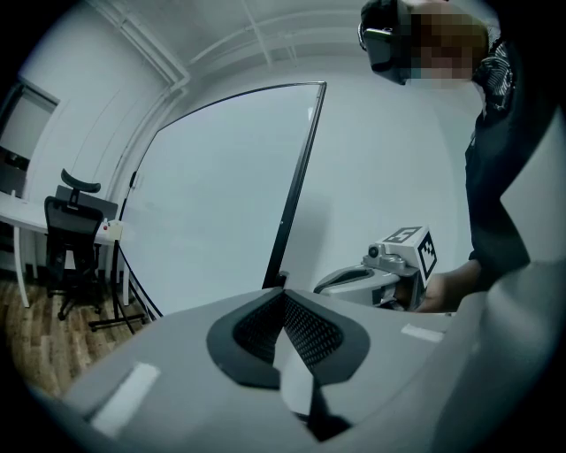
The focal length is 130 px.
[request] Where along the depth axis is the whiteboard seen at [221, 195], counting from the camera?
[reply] About 0.335 m.
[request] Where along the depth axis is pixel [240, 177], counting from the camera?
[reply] About 0.328 m.
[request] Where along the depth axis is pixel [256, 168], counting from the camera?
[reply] About 0.319 m.
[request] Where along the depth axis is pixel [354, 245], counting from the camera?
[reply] About 0.560 m.
